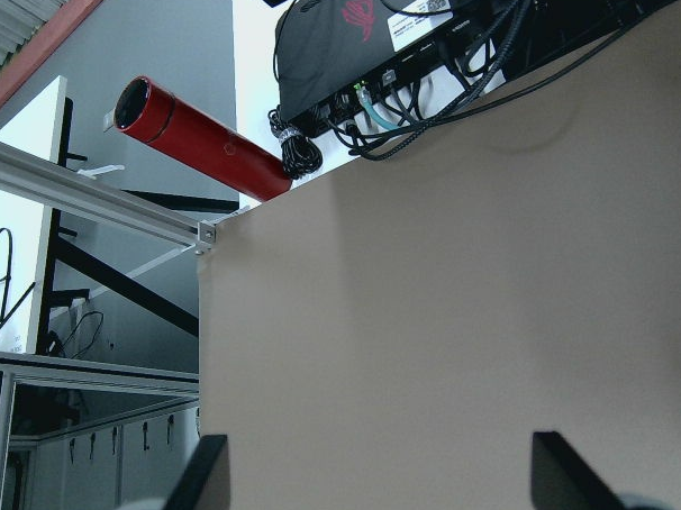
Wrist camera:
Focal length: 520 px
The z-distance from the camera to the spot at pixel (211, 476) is 12.2cm.
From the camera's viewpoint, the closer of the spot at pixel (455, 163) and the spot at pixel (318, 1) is the spot at pixel (455, 163).
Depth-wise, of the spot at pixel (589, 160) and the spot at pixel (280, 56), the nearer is the spot at pixel (589, 160).
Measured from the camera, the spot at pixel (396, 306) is 44.0cm away.
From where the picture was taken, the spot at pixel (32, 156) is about 43.9cm away.
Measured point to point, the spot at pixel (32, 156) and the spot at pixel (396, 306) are 33.2cm apart.
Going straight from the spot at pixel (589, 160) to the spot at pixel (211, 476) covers 35.4cm.
